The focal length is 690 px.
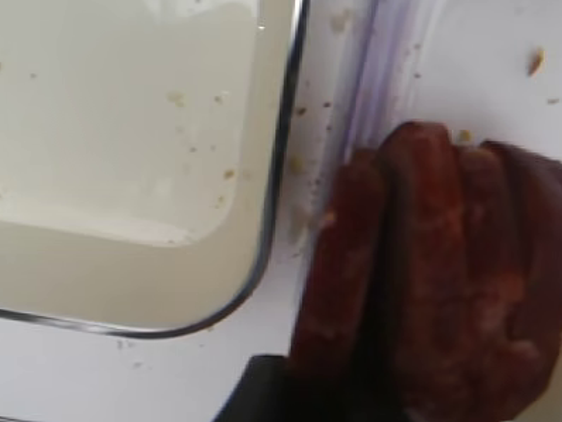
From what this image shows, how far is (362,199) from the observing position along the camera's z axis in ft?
0.364

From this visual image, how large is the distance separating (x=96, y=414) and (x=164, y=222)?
0.241ft

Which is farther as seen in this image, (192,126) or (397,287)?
(192,126)

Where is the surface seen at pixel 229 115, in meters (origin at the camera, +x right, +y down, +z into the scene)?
(-0.012, -0.022, 0.160)

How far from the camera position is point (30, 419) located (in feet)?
0.701

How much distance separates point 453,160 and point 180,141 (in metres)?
0.070

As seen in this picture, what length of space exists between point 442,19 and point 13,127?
0.101 meters

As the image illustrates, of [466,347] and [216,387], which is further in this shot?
[216,387]

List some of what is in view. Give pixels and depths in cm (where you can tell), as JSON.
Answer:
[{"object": "tray", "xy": [281, 86]}, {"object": "meat patties", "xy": [452, 277], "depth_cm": 10.9}]

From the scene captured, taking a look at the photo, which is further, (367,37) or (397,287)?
(367,37)

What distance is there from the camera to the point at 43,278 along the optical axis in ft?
0.551

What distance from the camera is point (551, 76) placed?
15.1 centimetres

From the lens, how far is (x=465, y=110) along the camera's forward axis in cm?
15.6

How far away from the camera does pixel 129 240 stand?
178 mm

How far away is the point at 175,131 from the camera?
0.163m

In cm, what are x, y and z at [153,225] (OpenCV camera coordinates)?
(-3.2, 0.4, 17.6)

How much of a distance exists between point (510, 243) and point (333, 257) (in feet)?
0.101

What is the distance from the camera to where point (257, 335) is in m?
0.192
